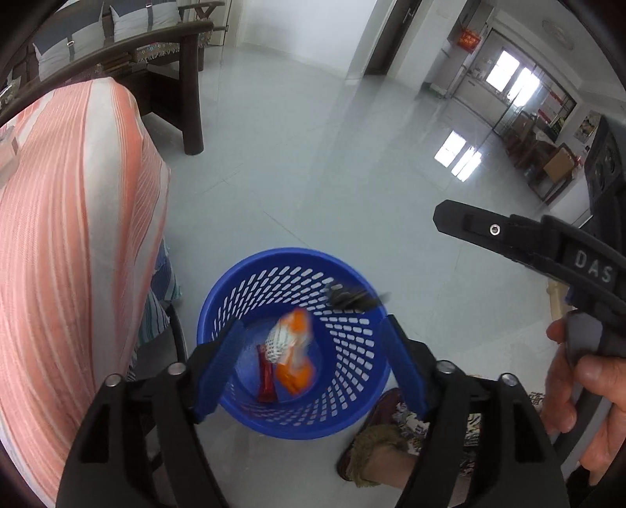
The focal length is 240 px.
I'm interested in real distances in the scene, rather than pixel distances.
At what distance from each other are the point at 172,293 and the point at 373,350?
1.334 feet

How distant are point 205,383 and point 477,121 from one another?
467.3 centimetres

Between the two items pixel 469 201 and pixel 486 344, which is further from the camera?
pixel 469 201

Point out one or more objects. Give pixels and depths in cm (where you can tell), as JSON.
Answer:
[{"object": "blue basket", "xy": [344, 390]}, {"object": "pale tiled floor", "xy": [313, 156], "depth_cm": 87.3}]

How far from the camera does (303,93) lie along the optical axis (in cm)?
122.2

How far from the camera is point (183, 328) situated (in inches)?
18.00

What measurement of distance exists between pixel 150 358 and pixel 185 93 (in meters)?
0.713

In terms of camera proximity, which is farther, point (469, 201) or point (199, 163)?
point (469, 201)

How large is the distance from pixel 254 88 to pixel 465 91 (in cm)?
431.6

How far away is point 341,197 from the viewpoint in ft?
2.582

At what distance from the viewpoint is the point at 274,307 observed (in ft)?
1.342

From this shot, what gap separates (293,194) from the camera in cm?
73.7

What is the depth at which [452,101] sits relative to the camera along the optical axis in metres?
3.001

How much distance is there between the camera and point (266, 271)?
32.6cm

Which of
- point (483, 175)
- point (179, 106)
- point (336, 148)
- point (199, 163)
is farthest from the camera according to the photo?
point (483, 175)

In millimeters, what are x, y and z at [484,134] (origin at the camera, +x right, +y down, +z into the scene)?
(2519, -1890, 2466)

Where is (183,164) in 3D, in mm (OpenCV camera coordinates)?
(-440, -336, 684)

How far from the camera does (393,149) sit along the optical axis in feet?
3.633
